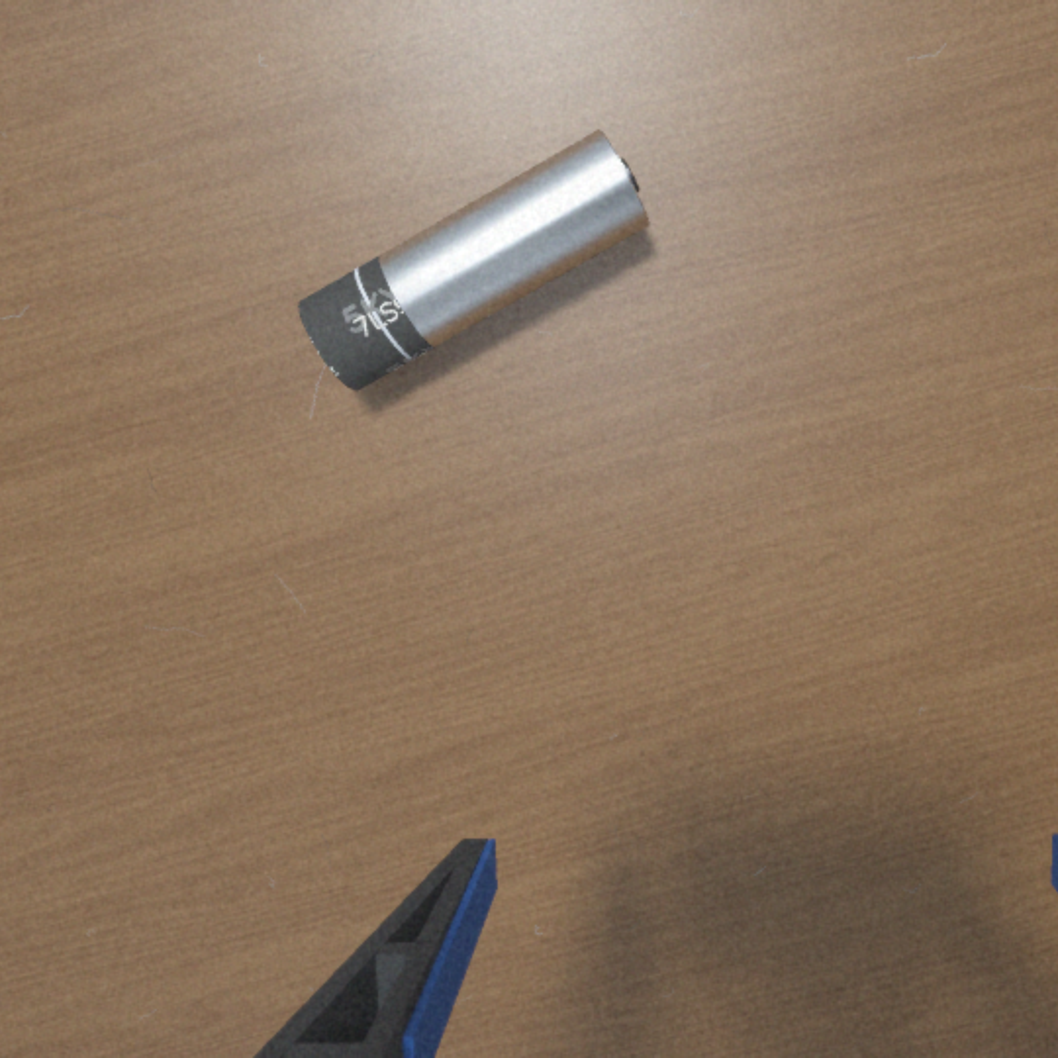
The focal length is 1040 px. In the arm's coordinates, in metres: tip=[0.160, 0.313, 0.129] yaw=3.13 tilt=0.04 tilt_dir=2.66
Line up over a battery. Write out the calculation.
Battery: pixel (475, 261)
Spot straight below the gripper: (717, 644)
Gap right in the picture: about -0.046 m
Gap up in the picture: about 0.083 m
Picture right, in the arm's axes = (cos(yaw), sin(yaw)) = (cos(3.13), sin(3.13)) = (-1.000, 0.012)
Picture up, in the arm's axes = (-sin(yaw), cos(yaw)) = (-0.012, -1.000)
Move = gap right * picture right + gap up * picture up = -0.046 * (-1.000, 0.012) + 0.083 * (-0.012, -1.000) = (0.045, -0.084) m
Target = tip + move = (0.160, 0.313) + (0.045, -0.084) = (0.205, 0.229) m
Length of the move = sqrt(0.045^2 + (-0.084)^2) = 0.095 m
Lined up before moving (within 0.02 m)? 0.095 >= 0.02, so no
